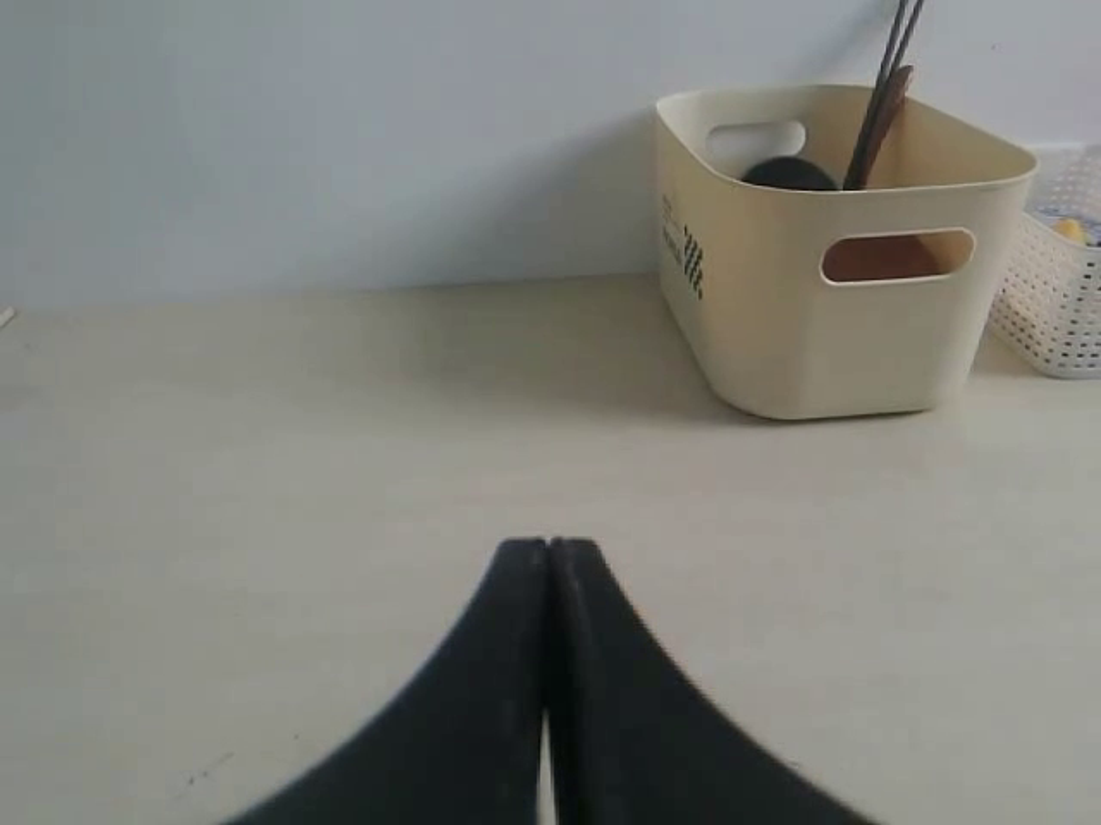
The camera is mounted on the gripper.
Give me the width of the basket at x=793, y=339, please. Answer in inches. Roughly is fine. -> 9 in.
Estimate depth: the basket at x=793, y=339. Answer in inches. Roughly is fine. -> 18 in.
